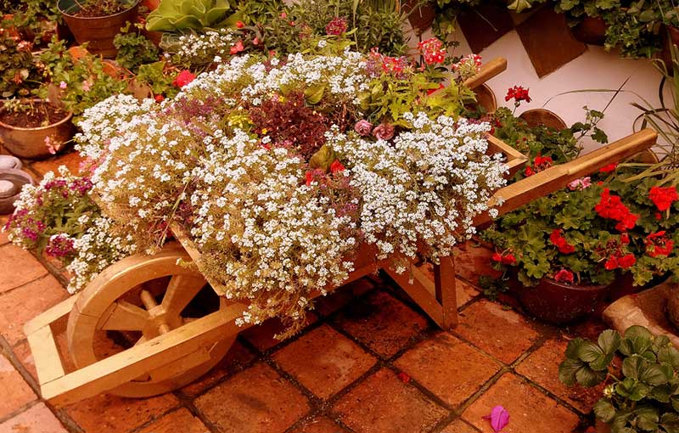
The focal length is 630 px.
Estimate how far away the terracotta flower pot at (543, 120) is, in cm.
334.9
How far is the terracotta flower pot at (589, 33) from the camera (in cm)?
284.0
